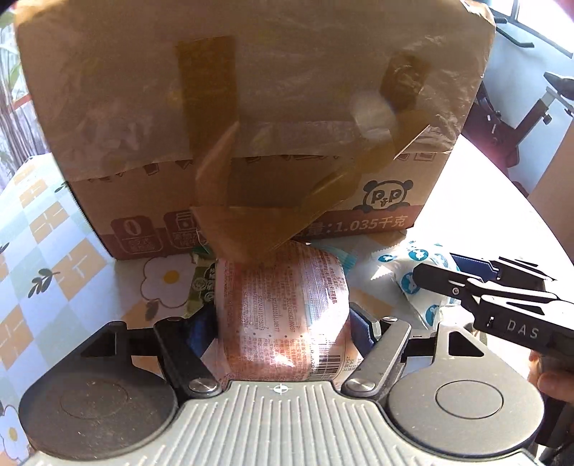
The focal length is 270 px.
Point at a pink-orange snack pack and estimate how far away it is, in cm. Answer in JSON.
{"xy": [283, 298], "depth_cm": 13.1}
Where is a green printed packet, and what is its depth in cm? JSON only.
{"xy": [201, 287], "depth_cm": 19.8}
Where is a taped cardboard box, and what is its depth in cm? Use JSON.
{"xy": [251, 108], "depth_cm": 12.8}
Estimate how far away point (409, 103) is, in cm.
13.7
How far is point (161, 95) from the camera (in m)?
0.112
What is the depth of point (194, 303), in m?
0.192
